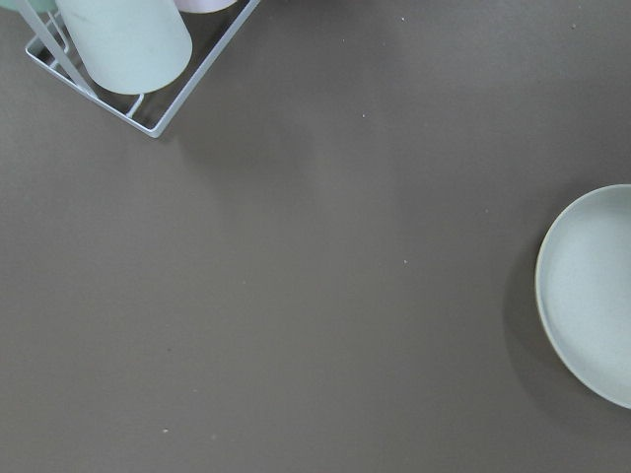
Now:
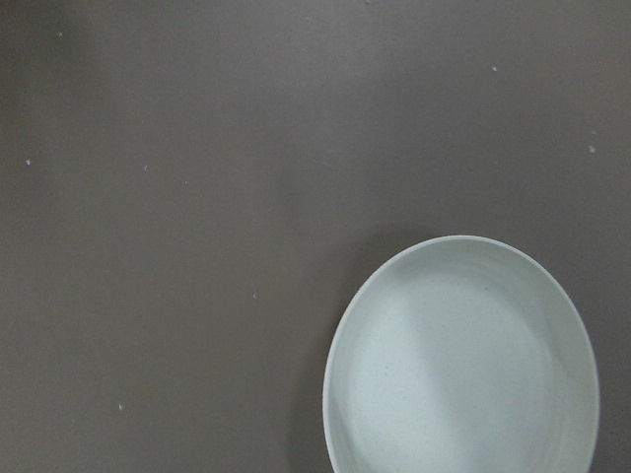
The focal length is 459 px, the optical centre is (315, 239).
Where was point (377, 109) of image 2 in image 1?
[585, 87]
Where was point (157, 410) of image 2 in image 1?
[444, 266]
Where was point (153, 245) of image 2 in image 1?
[440, 169]
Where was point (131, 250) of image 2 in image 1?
[428, 171]
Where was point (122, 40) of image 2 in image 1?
[421, 49]
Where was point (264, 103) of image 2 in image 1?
[507, 84]
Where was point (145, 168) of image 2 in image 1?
[435, 123]
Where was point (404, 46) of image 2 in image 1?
[605, 43]
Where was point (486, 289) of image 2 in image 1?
out of view
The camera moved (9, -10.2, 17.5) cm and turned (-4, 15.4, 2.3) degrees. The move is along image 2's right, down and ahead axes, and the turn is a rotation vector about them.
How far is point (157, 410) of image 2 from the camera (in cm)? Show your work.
Match in image 1: (444, 266)
Lens distortion: small
With the camera's turn undone = (444, 266) rotated by (4, -15.4, -2.3) degrees = (318, 231)
Disparity in y = 231 − 410 = -179 px
Pixels from centre = 231 − 239 = -8 px
Depth = (focal length × move down − pixels from centre × move ahead) / disparity = (459 × (-10.2) − (-8) × 17.5) / (-179) = (-4681.8 − (-140)) / (-179) = -4541.8 / (-179) = 25.4 cm
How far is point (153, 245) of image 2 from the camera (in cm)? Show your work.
Match in image 1: (440, 169)
Lens distortion: small
With the camera's turn undone = (440, 169) rotated by (4, -15.4, -2.3) degrees = (311, 136)
Disparity in x = 311 − 153 = 158 px
Pixels from centre = 311 − 315 = -4 px
Depth = (focal length × move right − pixels from centre × move ahead) / disparity = (459 × 9 − (-4) × 17.5) / 158 = (4131 − (-70)) / 158 = 4201 / 158 = 26.6 cm
